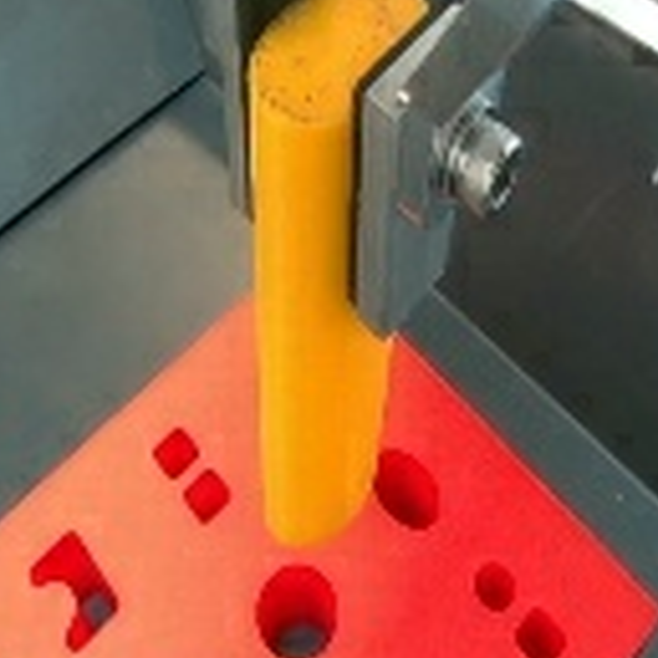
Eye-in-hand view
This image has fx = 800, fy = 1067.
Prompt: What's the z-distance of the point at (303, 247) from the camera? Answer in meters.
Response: Around 0.133 m.

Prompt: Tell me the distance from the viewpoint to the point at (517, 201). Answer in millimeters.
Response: Around 440 mm.

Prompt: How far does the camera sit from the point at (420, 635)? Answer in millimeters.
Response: Around 338 mm.

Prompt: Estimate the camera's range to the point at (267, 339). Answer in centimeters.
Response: Around 15.3 cm.

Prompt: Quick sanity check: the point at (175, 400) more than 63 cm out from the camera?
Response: Nope.

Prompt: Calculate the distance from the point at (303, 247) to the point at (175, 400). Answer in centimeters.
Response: Around 27.6 cm.

